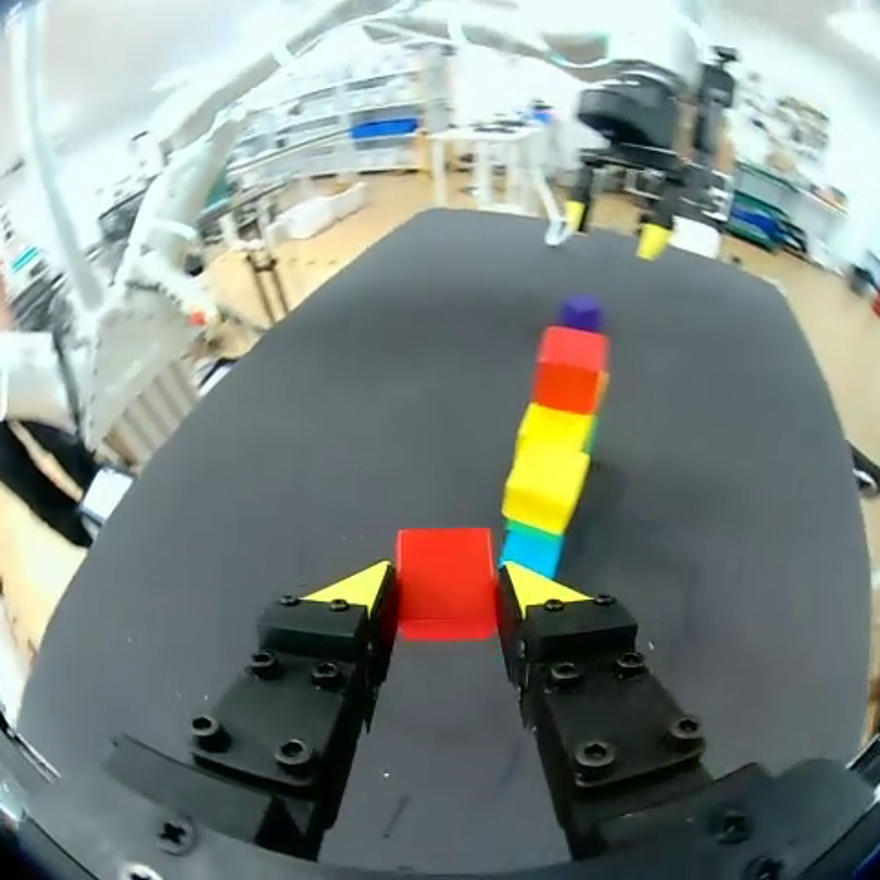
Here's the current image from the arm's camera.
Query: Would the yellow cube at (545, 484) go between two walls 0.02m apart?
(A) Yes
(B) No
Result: (B) No
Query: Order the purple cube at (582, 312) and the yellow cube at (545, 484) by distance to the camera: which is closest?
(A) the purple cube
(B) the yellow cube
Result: (B) the yellow cube
